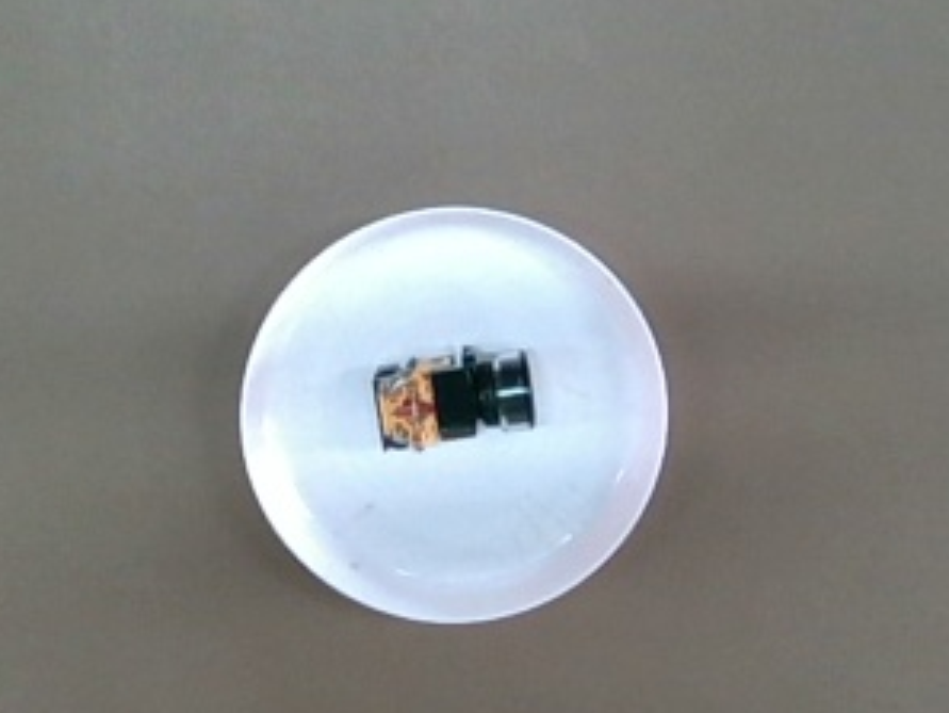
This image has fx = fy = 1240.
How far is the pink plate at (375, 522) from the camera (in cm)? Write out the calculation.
True size ≈ 18.5 cm
Edges: (241, 415), (669, 415)
Size in the image = 669 - 241 = 428 px
Distance from the camera = focal length * true size / size in the image = 1240 * 18.5 / 428 = 53.6 cm
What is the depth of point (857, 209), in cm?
53.7
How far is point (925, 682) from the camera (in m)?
0.584
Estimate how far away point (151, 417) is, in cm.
54.8
